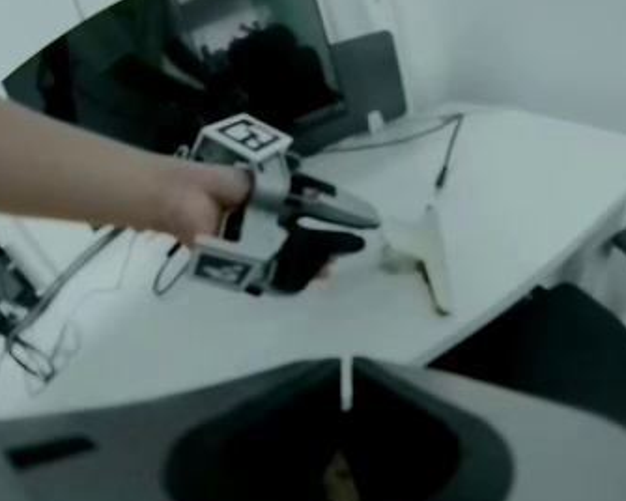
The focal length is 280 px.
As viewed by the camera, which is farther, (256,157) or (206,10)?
(206,10)

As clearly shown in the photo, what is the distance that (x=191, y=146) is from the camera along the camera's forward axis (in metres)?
0.516

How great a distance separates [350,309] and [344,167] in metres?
0.388

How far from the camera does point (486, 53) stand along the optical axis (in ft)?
1.861

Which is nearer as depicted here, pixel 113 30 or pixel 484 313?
pixel 484 313

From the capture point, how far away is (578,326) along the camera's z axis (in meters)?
0.415

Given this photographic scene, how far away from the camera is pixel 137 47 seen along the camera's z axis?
0.386 metres

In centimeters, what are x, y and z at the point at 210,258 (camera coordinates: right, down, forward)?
(-7.2, 0.6, 19.4)

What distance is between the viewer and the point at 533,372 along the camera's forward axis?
1.314 feet

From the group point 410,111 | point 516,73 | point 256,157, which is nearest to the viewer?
point 256,157

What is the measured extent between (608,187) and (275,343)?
494 millimetres

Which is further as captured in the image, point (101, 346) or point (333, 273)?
point (101, 346)

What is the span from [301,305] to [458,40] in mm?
852

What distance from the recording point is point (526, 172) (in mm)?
362

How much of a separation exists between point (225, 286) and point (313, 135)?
560 millimetres

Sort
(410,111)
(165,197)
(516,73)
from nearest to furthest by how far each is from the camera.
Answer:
(165,197) → (516,73) → (410,111)

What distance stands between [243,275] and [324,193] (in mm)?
116

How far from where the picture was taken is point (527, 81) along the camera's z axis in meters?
0.508

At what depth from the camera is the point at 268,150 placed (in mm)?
253

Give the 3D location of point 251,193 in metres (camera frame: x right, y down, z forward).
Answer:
(-0.051, -0.047, 0.229)

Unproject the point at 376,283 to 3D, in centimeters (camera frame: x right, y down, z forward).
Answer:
(7.3, 3.8, 31.9)

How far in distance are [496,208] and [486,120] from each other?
38.4 cm

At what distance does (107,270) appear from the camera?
0.636 m
